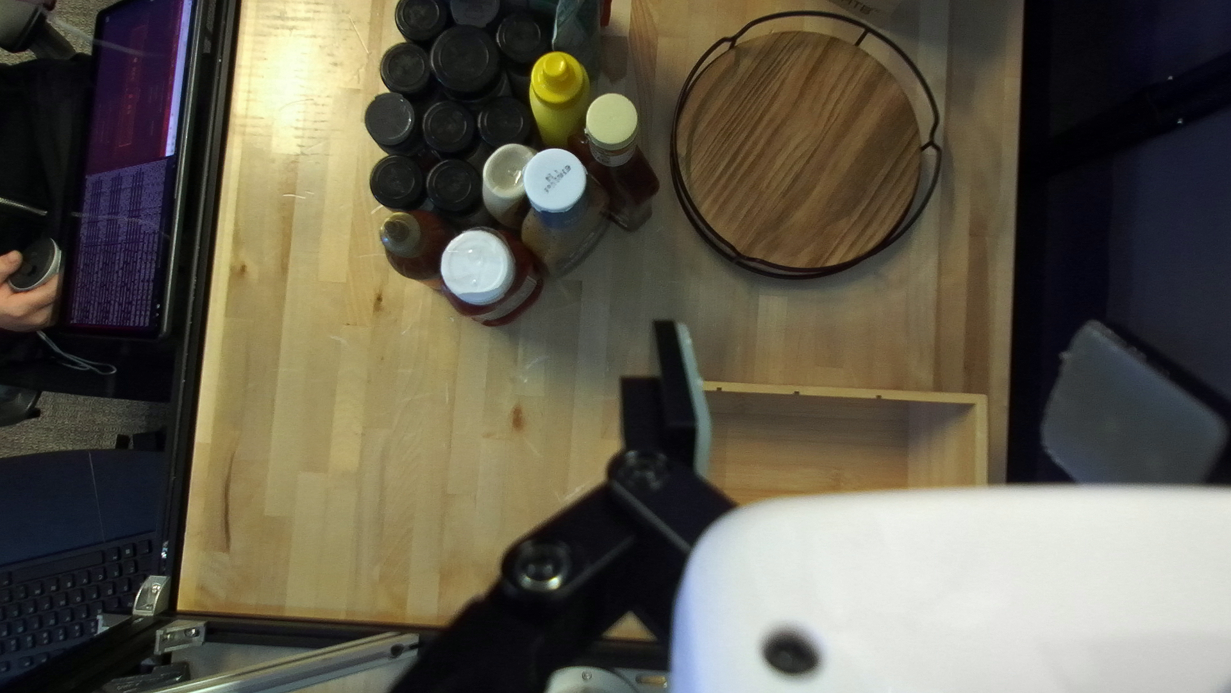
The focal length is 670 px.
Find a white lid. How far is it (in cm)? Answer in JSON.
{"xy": [476, 260], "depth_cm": 49.4}
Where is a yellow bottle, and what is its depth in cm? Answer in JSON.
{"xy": [558, 76], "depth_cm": 49.9}
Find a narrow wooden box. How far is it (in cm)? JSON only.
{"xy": [805, 439], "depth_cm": 62.7}
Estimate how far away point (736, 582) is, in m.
0.081
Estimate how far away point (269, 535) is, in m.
0.632
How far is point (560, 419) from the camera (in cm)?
63.7
